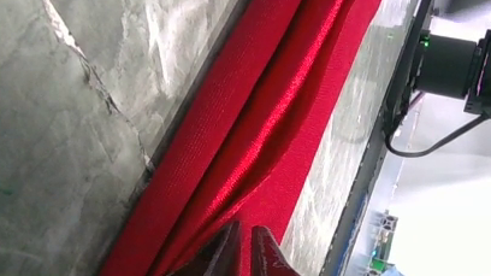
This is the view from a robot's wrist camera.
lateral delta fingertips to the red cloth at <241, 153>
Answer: 0.1cm right
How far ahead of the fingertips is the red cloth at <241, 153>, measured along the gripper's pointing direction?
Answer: 0.5cm
